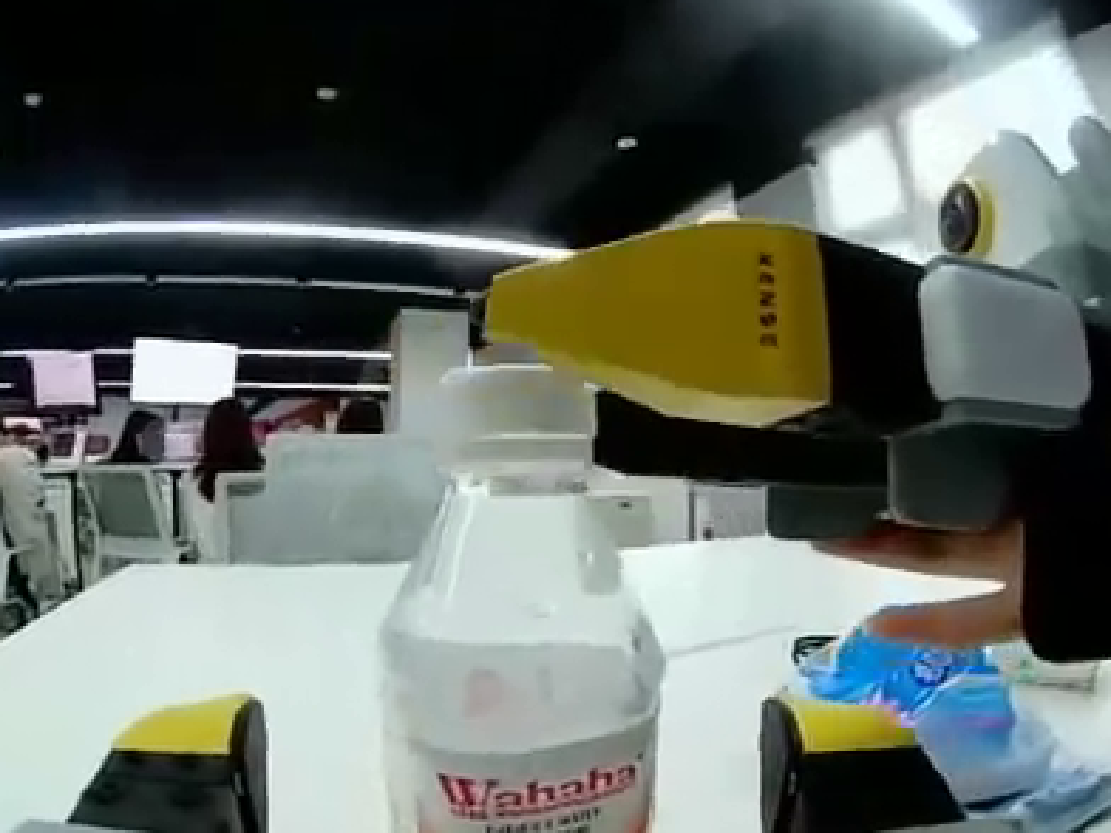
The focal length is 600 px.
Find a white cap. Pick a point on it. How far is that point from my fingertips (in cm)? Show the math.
Where the fingertips would meet: pixel (518, 658), depth ≈ 12.4 cm
White cap: pixel (517, 415), depth ≈ 10.8 cm
Forward = object depth - fingertip depth = 10.8 - 12.4 = -1.6 cm
Right of the fingertips ≈ 0.0 cm
Down from the fingertips ≈ -5.2 cm
Straight-line distance = √(forward² + right² + down²) = √((-1.6)² + 0.0² + (-5.2)²) = 5.4 cm
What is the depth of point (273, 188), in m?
4.050
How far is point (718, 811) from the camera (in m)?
0.226
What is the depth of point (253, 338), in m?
5.326
